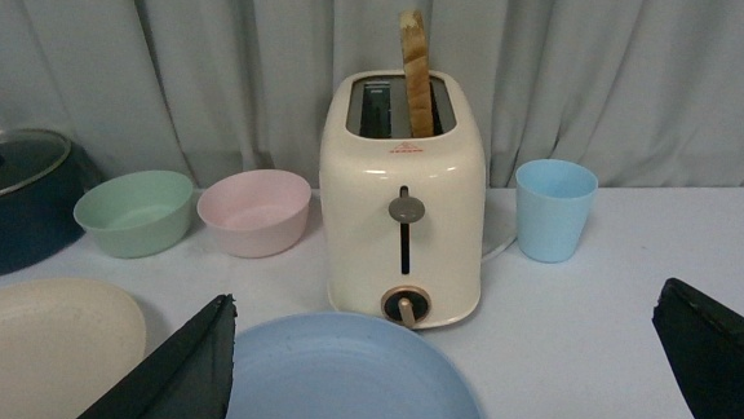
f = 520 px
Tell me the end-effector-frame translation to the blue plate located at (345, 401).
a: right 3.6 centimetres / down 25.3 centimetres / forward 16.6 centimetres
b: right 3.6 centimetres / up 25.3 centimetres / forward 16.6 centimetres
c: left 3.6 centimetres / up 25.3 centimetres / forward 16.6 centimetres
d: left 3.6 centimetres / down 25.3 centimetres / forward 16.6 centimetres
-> d
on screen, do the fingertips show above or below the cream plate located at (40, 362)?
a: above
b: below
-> a
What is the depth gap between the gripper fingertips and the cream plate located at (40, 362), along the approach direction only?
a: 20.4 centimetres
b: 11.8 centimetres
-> a
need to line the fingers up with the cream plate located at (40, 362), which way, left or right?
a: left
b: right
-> a
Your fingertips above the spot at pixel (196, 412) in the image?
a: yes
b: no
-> a
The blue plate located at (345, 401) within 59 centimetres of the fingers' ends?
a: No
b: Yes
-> b
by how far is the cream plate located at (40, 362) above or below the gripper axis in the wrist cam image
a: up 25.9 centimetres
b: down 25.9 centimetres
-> b
